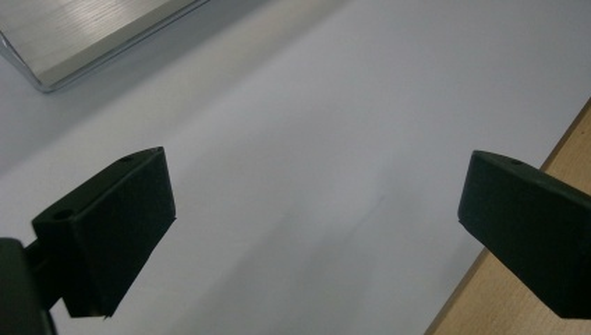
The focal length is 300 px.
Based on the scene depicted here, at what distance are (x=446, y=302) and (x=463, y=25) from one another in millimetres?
181

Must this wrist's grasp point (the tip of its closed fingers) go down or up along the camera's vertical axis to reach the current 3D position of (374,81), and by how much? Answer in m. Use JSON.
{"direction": "up", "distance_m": 0.055}

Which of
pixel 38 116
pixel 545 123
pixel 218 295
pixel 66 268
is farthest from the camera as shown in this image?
pixel 38 116

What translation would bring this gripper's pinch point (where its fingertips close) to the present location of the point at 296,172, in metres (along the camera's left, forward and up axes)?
(0.010, 0.044, 0.000)

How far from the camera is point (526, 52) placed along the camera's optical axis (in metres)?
0.19

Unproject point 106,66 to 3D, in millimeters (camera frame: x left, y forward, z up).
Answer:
(133, 211, 71)

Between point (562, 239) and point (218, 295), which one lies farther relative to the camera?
point (218, 295)

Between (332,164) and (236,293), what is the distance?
0.08 metres

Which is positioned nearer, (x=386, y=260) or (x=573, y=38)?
(x=386, y=260)

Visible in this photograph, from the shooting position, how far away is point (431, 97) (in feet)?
0.57

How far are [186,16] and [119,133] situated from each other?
0.374 ft

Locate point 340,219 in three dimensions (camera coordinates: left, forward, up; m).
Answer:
(-0.021, 0.141, -0.024)

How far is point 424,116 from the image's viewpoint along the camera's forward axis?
0.17 meters

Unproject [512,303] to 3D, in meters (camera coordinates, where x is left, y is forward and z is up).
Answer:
(-0.087, 0.120, -0.054)

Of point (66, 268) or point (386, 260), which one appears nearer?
point (66, 268)

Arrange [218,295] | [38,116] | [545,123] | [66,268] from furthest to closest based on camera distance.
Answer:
1. [38,116]
2. [545,123]
3. [218,295]
4. [66,268]

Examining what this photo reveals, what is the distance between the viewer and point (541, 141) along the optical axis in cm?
15.5

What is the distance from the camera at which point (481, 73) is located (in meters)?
0.18

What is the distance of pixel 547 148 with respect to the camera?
0.15 m

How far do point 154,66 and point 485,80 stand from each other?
0.21 meters

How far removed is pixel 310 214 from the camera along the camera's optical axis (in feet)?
0.47

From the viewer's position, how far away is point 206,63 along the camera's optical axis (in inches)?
8.06

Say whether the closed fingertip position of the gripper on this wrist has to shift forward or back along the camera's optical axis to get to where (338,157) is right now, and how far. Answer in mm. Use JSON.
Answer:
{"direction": "forward", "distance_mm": 47}

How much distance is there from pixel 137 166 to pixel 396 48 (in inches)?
7.12

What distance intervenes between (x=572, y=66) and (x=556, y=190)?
0.566ft

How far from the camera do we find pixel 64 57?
19.5cm

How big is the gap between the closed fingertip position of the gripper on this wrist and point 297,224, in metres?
0.04
